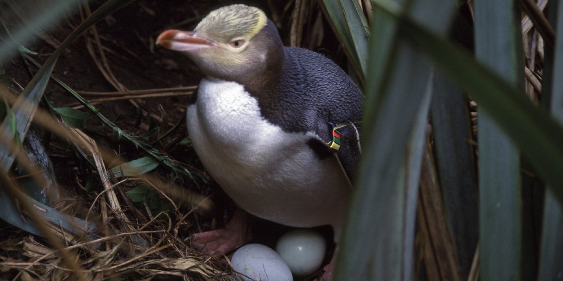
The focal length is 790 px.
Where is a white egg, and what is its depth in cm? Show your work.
Location: (301, 250)
Endpoints: (281, 237), (321, 263)
Size in pixels = sqrt((321 - 281)^2 + (263 - 237)^2) = 48 px
Physical size ≈ 7.0 cm
Depth = focal length * physical size / size in pixels = 790 * 7.0 / 48 = 115.2 cm
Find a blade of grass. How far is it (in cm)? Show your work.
Location: (120, 131)
Endpoints: (23, 56), (204, 181)
Size in pixels = sqrt((204 - 23)^2 + (181 - 56)^2) = 220 px
Physical size ≈ 31.3 cm
Depth = focal length * physical size / size in pixels = 790 * 31.3 / 220 = 112.4 cm
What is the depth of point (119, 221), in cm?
101.1
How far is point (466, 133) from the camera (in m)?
0.845
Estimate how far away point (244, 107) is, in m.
0.982
